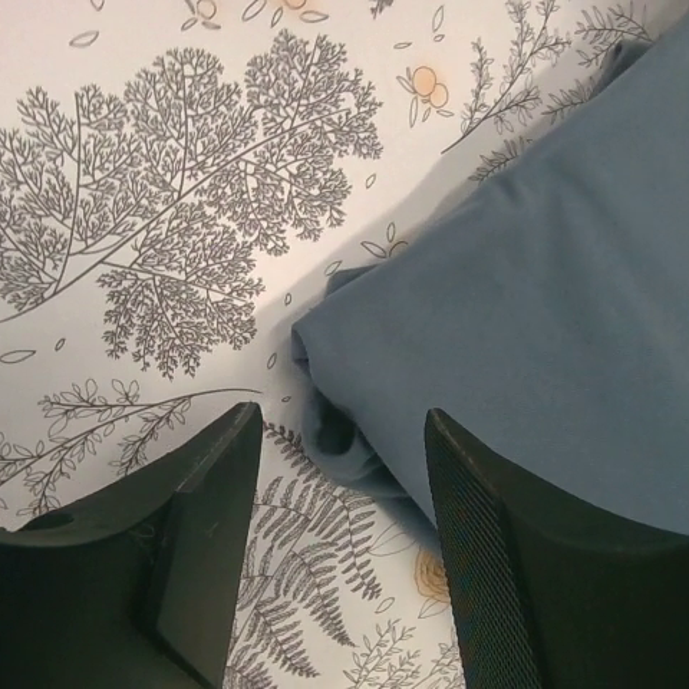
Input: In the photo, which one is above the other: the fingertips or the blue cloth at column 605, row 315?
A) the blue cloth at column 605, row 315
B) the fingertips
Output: A
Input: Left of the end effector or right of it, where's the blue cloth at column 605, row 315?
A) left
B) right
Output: B
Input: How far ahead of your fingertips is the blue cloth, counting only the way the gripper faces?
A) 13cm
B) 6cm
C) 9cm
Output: B
